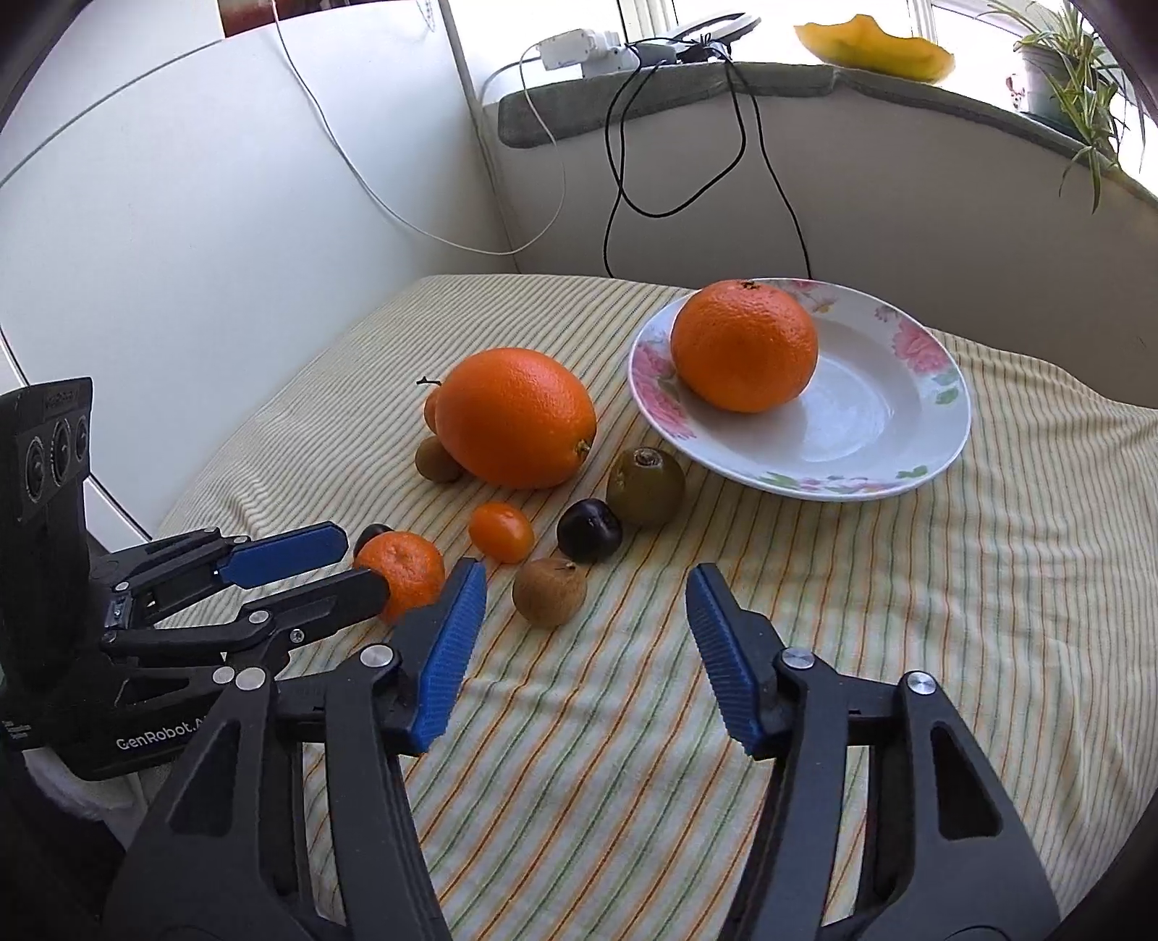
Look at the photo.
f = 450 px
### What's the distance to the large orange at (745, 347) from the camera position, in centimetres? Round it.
roughly 18 cm

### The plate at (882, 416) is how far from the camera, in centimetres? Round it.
roughly 19 cm

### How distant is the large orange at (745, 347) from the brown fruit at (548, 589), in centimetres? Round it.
roughly 13 cm

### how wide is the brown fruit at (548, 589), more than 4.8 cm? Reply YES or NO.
NO

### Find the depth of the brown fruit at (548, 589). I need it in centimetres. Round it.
roughly 15 cm

